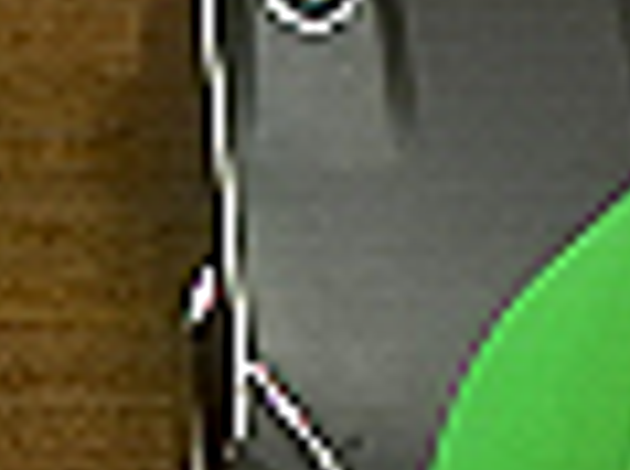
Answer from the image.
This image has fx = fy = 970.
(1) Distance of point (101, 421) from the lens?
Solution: 71.7 cm
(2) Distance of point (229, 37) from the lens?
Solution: 48.7 cm
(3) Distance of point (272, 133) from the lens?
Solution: 48.0 cm
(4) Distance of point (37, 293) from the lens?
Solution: 72.0 cm
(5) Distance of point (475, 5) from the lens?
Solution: 52.3 cm
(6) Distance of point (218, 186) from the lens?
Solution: 46.5 cm
